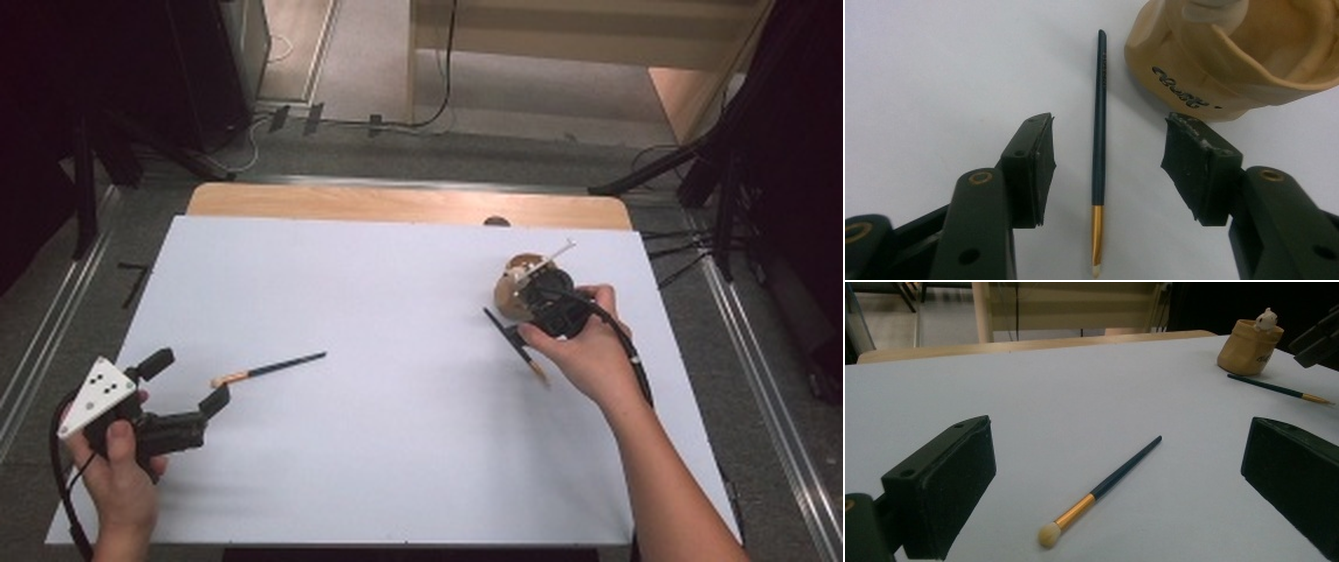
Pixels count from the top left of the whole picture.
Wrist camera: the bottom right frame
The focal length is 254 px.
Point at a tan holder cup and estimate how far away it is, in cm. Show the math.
Pixel: (1249, 346)
Opposite edges: (1231, 330), (1271, 352)
Size in pixels = sqrt((1271 - 1231)**2 + (352 - 330)**2) = 46 px
Physical size ~ 7.3 cm
Distance = focal length * physical size / size in pixels = 254 * 7.3 / 46 = 40.3 cm
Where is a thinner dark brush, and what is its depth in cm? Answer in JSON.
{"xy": [1278, 388], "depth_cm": 39.3}
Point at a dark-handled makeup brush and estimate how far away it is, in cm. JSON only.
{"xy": [1101, 490], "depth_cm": 18.9}
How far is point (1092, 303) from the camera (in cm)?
165.8
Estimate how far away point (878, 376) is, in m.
0.286
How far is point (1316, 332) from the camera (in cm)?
34.0
